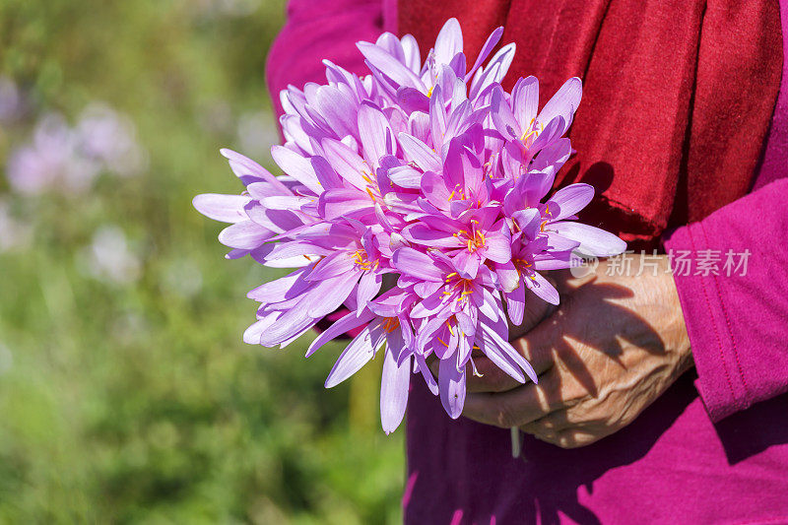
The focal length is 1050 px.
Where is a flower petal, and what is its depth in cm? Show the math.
Pixel: (394, 391)
Edge pixels: (388, 433), (392, 353)
Span in the image = sqrt((392 - 388)^2 + (433 - 353)^2) = 80 px
True span: about 3.8 cm
Distance from the camera = focal length * true span / span in the image = 1050 * 3.8 / 80 = 49.9 cm
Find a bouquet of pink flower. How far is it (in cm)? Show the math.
Pixel: (413, 214)
Edge pixels: (262, 344), (575, 78)
Span in the image = sqrt((575 - 262)^2 + (344 - 78)^2) = 411 px
True span: about 18.5 cm
Distance from the camera = focal length * true span / span in the image = 1050 * 18.5 / 411 = 47.3 cm
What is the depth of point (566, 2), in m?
0.52
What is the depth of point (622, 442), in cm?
56.0
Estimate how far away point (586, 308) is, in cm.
52.4
